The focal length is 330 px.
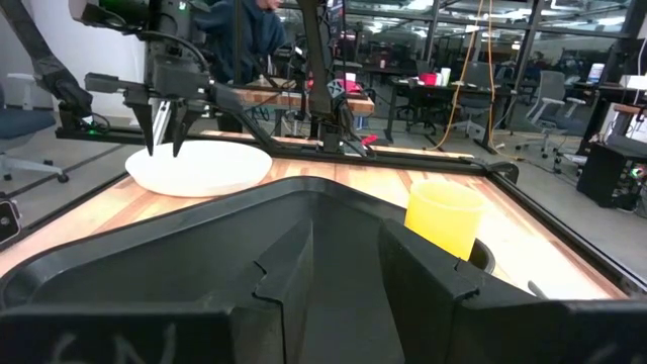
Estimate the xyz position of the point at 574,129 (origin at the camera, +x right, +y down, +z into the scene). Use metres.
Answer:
(2.971, -0.584, 3.805)

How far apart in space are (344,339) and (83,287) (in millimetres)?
261

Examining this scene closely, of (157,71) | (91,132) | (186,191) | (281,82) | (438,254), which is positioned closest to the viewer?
(438,254)

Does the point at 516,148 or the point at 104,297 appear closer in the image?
the point at 104,297

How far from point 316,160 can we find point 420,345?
694 mm

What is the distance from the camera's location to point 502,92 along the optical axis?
3795 mm

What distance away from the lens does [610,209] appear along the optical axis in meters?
2.72

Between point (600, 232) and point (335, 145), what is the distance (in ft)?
8.41

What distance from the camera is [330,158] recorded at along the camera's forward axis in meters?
0.76

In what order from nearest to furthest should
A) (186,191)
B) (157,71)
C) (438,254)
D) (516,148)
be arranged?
(438,254), (157,71), (186,191), (516,148)

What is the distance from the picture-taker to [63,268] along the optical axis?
0.34 metres

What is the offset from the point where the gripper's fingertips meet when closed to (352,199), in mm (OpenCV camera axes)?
(41, 13, 438)

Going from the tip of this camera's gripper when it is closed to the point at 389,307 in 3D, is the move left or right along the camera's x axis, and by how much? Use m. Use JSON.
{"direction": "right", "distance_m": 0.058}

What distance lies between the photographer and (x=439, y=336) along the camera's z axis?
0.07 metres

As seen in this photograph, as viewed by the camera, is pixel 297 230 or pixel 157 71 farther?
pixel 157 71

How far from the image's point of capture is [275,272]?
6.8cm

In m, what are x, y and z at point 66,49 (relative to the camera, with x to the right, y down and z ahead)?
(-2.762, -1.408, 3.525)

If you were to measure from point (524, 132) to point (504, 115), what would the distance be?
0.68m

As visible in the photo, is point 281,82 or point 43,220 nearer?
point 43,220

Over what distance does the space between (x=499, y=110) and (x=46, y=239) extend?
15.147 feet

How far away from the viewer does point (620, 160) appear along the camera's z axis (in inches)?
105.34

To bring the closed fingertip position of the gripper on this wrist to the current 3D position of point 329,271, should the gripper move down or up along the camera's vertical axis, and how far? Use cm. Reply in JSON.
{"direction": "down", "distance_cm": 8.8}

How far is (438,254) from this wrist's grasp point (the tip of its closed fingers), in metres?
0.04

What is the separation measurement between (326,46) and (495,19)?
4.59 metres

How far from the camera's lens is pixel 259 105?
1.75 meters

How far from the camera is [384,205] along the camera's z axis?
51.4 cm

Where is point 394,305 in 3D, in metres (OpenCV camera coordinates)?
(0.020, 0.035, 0.090)
